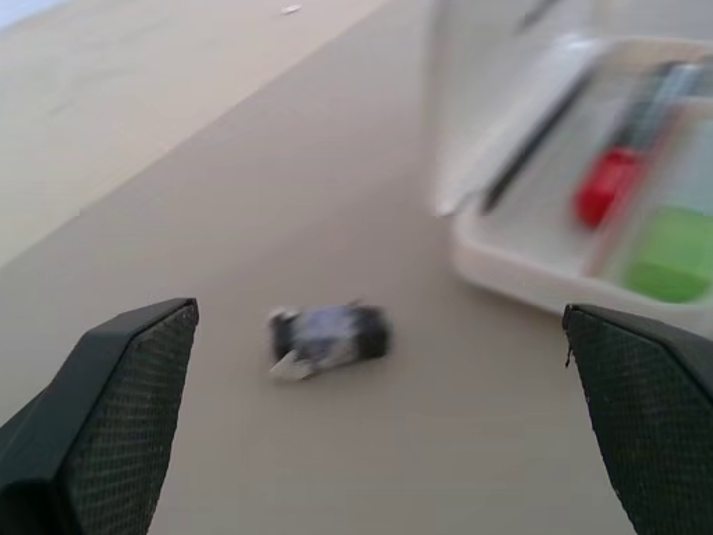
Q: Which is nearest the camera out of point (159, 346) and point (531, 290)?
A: Point (159, 346).
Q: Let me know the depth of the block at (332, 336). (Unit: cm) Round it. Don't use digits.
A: Eighteen centimetres.
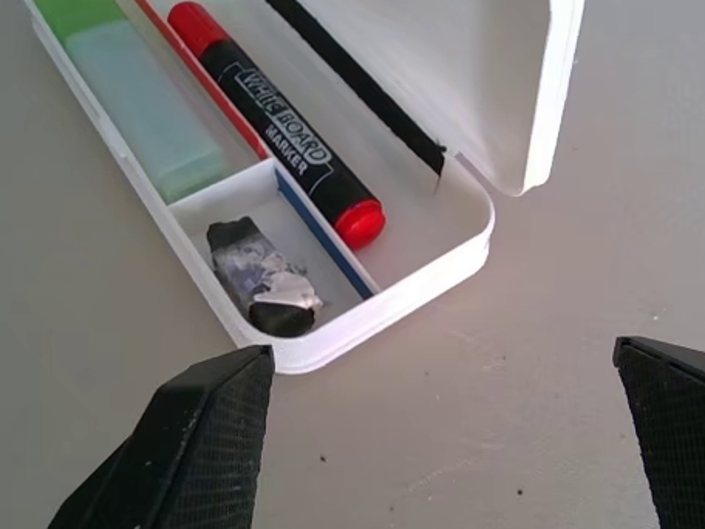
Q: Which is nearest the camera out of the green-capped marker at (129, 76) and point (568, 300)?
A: Point (568, 300).
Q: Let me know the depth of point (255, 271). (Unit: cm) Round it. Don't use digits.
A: Eighteen centimetres.
